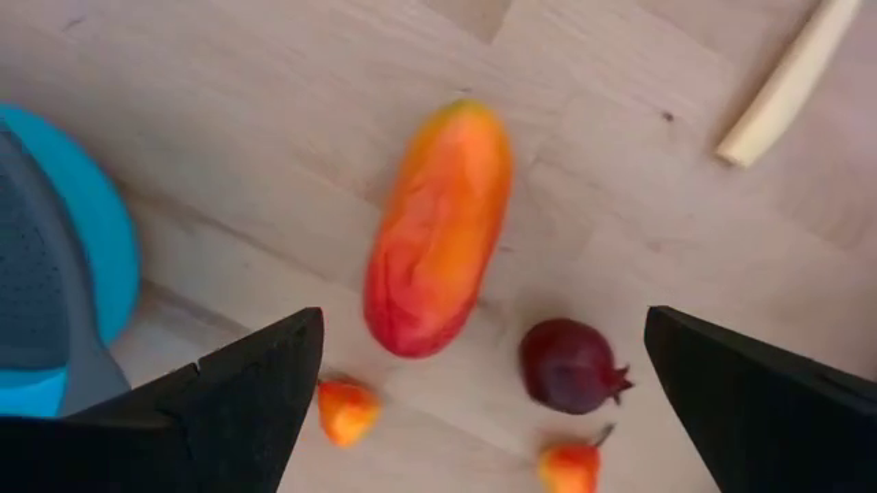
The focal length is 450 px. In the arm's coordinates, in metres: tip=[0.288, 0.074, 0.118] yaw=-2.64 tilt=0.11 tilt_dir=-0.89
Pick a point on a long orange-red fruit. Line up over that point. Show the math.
Long orange-red fruit: at (439, 225)
Going straight down, the gripper lands at: (470, 252)
Gap right in the image ~ -0.013 m
Gap up in the image ~ 0.010 m
Image right, in the arm's axes = (cos(yaw), sin(yaw)) = (cos(-2.64), sin(-2.64)) = (-0.877, -0.481)
Image up, in the arm's axes = (-sin(yaw), cos(yaw)) = (0.481, -0.877)
Move = gap right * image right + gap up * image up = -0.013 * (-0.877, -0.481) + 0.010 * (0.481, -0.877) = (0.016, -0.003) m
Goal = tip + move = (0.288, 0.074) + (0.016, -0.003) = (0.304, 0.071) m
Distance to move = sqrt(0.016**2 + (-0.003)**2) = 0.016 m
Lined up before moving (within 0.02 m)? 0.016 < 0.02, so yes
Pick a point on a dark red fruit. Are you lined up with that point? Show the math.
Dark red fruit: at (570, 366)
Going straight down, the gripper lands at: (470, 252)
Gap right in the image ~ 0.048 m
Gap up in the image ~ -0.060 m
Image right, in the arm's axes = (cos(yaw), sin(yaw)) = (cos(-2.64), sin(-2.64)) = (-0.877, -0.481)
Image up, in the arm's axes = (-sin(yaw), cos(yaw)) = (0.481, -0.877)
Move = gap right * image right + gap up * image up = 0.048 * (-0.877, -0.481) + (-0.060) * (0.481, -0.877) = (-0.071, 0.030) m
Goal = tip + move = (0.288, 0.074) + (-0.071, 0.030) = (0.217, 0.104) m
Distance to move = sqrt((-0.071)**2 + 0.030**2) = 0.077 m
Lined up (within 0.02 m)? 0.077 >= 0.02, so no
